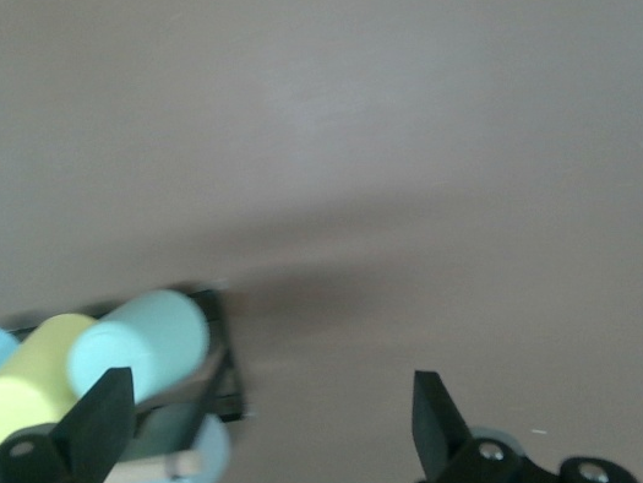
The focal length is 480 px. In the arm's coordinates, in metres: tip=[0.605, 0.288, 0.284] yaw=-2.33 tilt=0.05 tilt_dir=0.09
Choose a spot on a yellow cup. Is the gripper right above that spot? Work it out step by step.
Yellow cup: at (28, 394)
Where the gripper would land: (307, 246)
Gap right in the picture ≈ -0.171 m
Gap up in the picture ≈ -0.066 m
Picture right, in the arm's axes = (cos(yaw), sin(yaw)) = (cos(-2.33), sin(-2.33)) = (-0.688, -0.725)
Picture up, in the arm's axes = (-sin(yaw), cos(yaw)) = (0.725, -0.688)
Move = gap right * picture right + gap up * picture up = -0.171 * (-0.688, -0.725) + (-0.066) * (0.725, -0.688) = (0.070, 0.169) m
Target = tip + move = (0.605, 0.288) + (0.070, 0.169) = (0.675, 0.457) m
Length of the move = sqrt(0.070^2 + 0.169^2) = 0.183 m
Lined up (within 0.02 m)? 0.183 >= 0.02, so no
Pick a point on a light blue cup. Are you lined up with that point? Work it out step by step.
Light blue cup: at (156, 335)
Where the gripper would land: (307, 246)
Gap right in the picture ≈ -0.101 m
Gap up in the picture ≈ -0.040 m
Picture right, in the arm's axes = (cos(yaw), sin(yaw)) = (cos(-2.33), sin(-2.33)) = (-0.688, -0.725)
Picture up, in the arm's axes = (-sin(yaw), cos(yaw)) = (0.725, -0.688)
Move = gap right * picture right + gap up * picture up = -0.101 * (-0.688, -0.725) + (-0.040) * (0.725, -0.688) = (0.040, 0.101) m
Target = tip + move = (0.605, 0.288) + (0.040, 0.101) = (0.645, 0.389) m
Length of the move = sqrt(0.040^2 + 0.101^2) = 0.109 m
Lined up (within 0.02 m)? 0.109 >= 0.02, so no
